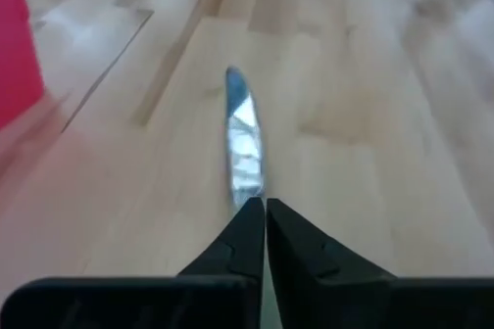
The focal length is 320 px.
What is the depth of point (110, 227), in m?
0.139
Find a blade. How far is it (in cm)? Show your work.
Position in the image: (245, 152)
Opposite edges: (226, 139), (260, 137)
Size in the image = √((260 - 226)² + (139 - 137)²) = 34 px
Real size ≈ 1.8 cm
Depth = focal length · real size / size in the image = 320 · 1.8 / 34 = 16.9 cm
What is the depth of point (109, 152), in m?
0.169
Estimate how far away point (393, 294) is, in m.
0.036
